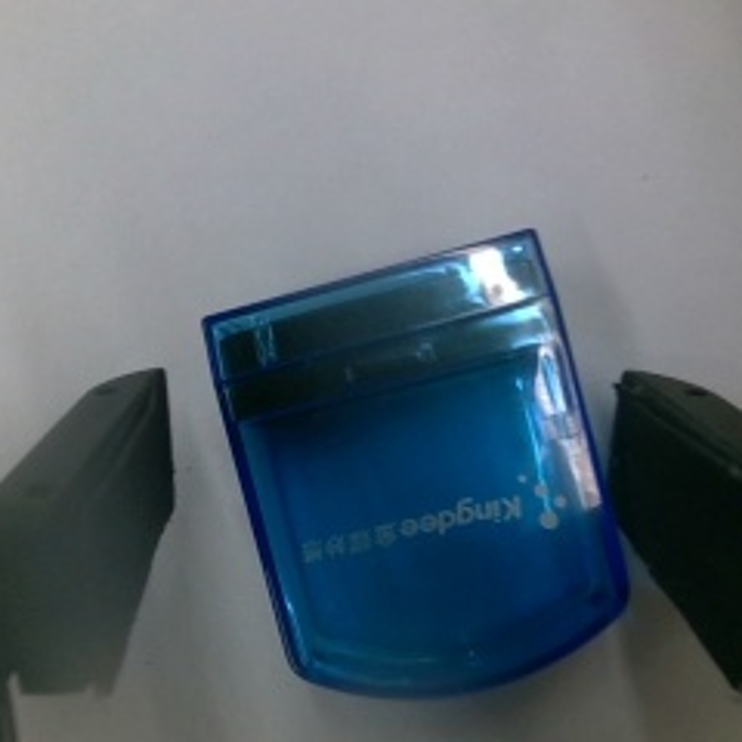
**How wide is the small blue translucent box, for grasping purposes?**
4.8 cm

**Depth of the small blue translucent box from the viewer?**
9.4 cm

